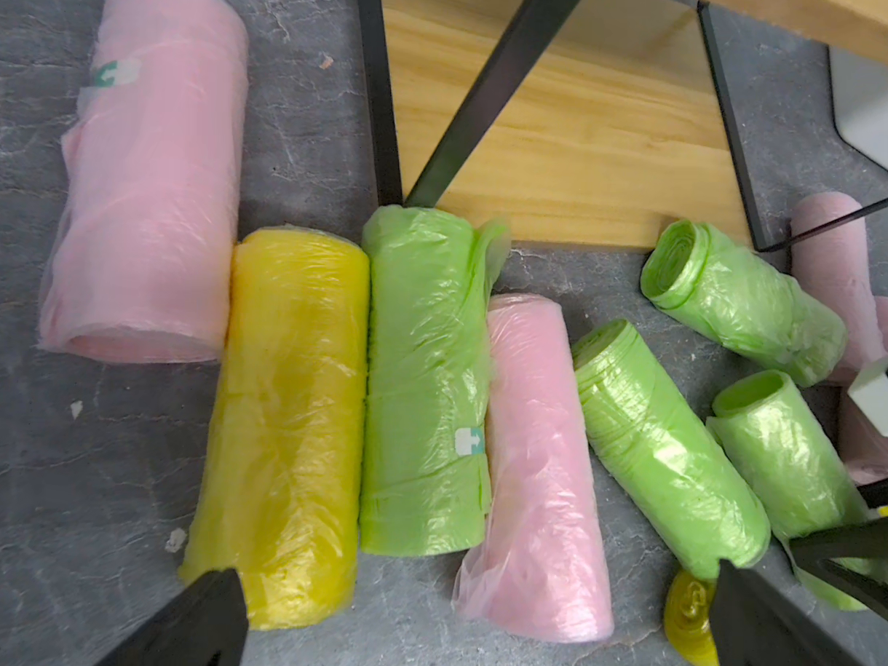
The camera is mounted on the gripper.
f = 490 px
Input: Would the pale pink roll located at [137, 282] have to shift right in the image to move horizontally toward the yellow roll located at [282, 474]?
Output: Yes.
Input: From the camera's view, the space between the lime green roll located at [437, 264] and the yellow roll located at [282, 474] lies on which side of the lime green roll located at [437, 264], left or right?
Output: Left.
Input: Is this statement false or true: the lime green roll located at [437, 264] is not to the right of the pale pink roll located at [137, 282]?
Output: False.
